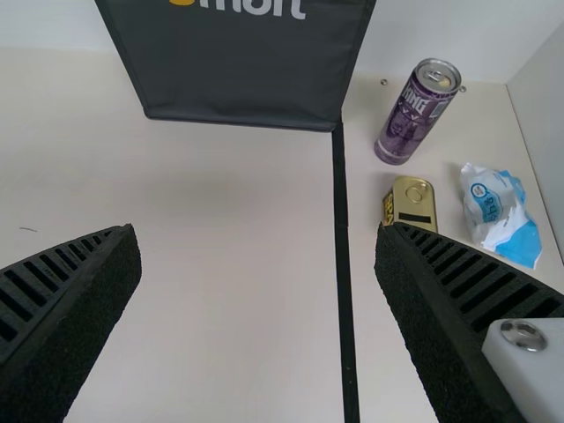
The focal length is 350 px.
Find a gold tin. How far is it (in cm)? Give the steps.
Pixel: (410, 200)
Opposite edges: (384, 199), (434, 206)
Span in the image = √((434 − 384)² + (206 − 199)²) = 50 px
Real span ≈ 6.3 cm
Distance = focal length × real span ÷ span in the image = 350 × 6.3 ÷ 50 = 44.1 cm
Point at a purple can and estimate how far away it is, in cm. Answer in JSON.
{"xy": [432, 87], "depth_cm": 39.3}
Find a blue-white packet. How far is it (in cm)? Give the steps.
Pixel: (502, 228)
Opposite edges: (483, 167), (513, 261)
Span in the image = √((513 − 483)² + (261 − 167)²) = 99 px
Real span ≈ 13.0 cm
Distance = focal length × real span ÷ span in the image = 350 × 13.0 ÷ 99 = 46.0 cm
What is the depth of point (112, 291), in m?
0.095
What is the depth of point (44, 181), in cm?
47.2
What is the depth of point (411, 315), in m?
0.087
